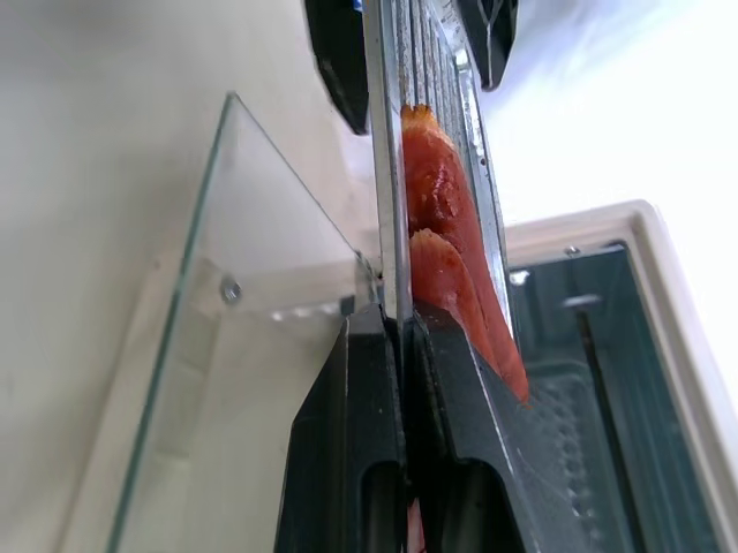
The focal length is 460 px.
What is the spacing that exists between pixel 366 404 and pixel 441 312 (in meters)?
0.03

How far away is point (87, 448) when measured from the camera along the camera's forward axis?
5.82 inches

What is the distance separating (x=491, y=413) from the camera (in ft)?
0.20

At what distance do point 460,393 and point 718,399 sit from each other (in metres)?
0.20

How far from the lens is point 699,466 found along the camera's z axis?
19.6cm

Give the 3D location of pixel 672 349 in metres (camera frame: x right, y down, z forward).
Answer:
(0.146, 0.035, 0.213)

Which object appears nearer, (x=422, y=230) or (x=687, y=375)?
(x=422, y=230)

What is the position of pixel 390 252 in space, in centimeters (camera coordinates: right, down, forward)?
(0.5, -0.4, 8.3)

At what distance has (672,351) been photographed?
21.3 centimetres

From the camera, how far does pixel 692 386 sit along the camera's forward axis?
20.2cm

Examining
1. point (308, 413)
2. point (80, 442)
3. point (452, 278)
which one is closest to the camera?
point (308, 413)

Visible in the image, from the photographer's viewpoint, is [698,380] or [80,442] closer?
[80,442]

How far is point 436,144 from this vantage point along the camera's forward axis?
0.12 meters

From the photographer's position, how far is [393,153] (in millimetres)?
89

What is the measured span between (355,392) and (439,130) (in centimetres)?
9.3

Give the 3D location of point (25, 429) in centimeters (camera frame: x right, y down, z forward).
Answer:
(-10.0, 4.5, 13.3)

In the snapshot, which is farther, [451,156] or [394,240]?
[451,156]

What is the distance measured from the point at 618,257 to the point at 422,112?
17.3 cm

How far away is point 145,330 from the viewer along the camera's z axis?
179 millimetres

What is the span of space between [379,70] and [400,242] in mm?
36

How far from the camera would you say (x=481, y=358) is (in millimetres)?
70

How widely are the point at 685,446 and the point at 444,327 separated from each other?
21.1 cm

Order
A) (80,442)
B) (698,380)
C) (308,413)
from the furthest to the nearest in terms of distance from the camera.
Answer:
1. (698,380)
2. (80,442)
3. (308,413)
